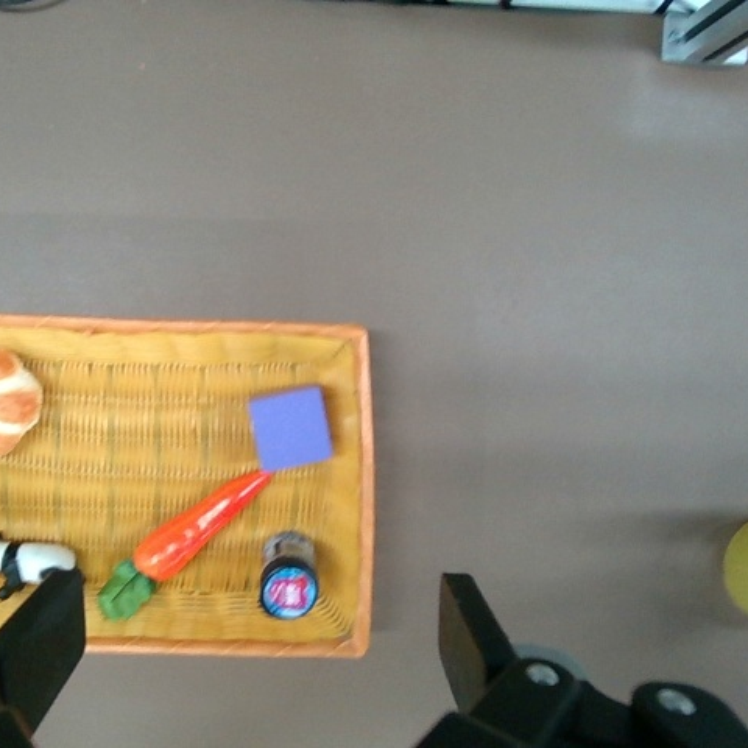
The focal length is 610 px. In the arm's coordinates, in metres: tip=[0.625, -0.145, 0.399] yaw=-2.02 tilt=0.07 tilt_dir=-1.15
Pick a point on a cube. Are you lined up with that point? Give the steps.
Cube: at (289, 419)
Spot straight below the gripper: (268, 443)
Error right in the picture ≈ 0.017 m
Error up in the picture ≈ 0.019 m
Picture right, in the arm's axes = (cos(yaw), sin(yaw)) = (cos(-2.02), sin(-2.02)) = (-0.434, -0.901)
Picture up, in the arm's axes = (-sin(yaw), cos(yaw)) = (0.901, -0.434)
Move = error right × picture right + error up × picture up = 0.017 × (-0.434, -0.901) + 0.019 × (0.901, -0.434) = (0.010, -0.024) m
Target = tip + move = (0.625, -0.145) + (0.010, -0.024) = (0.635, -0.169) m
Distance to move = √(0.010² + (-0.024)²) = 0.026 m
Lined up (within 0.02 m)? 0.026 ≥ 0.02, so no
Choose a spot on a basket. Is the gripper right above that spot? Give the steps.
Basket: at (141, 432)
Spot straight below the gripper: (268, 443)
Error right in the picture ≈ -0.118 m
Error up in the picture ≈ 0.004 m
Picture right, in the arm's axes = (cos(yaw), sin(yaw)) = (cos(-2.02), sin(-2.02)) = (-0.434, -0.901)
Picture up, in the arm's axes = (-sin(yaw), cos(yaw)) = (0.901, -0.434)
Move = error right × picture right + error up × picture up = -0.118 × (-0.434, -0.901) + 0.004 × (0.901, -0.434) = (0.055, 0.105) m
Target = tip + move = (0.625, -0.145) + (0.055, 0.105) = (0.680, -0.040) m
Distance to move = √(0.055² + 0.105²) = 0.119 m
Lined up (within 0.02 m)? 0.119 ≥ 0.02, so no
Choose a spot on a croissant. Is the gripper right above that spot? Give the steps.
Croissant: at (2, 388)
Spot straight below the gripper: (268, 443)
Error right in the picture ≈ -0.222 m
Error up in the picture ≈ 0.048 m
Picture right, in the arm's axes = (cos(yaw), sin(yaw)) = (cos(-2.02), sin(-2.02)) = (-0.434, -0.901)
Picture up, in the arm's axes = (-sin(yaw), cos(yaw)) = (0.901, -0.434)
Move = error right × picture right + error up × picture up = -0.222 × (-0.434, -0.901) + 0.048 × (0.901, -0.434) = (0.140, 0.179) m
Target = tip + move = (0.625, -0.145) + (0.140, 0.179) = (0.765, 0.034) m
Distance to move = √(0.140² + 0.179²) = 0.227 m
Lined up (within 0.02 m)? 0.227 ≥ 0.02, so no
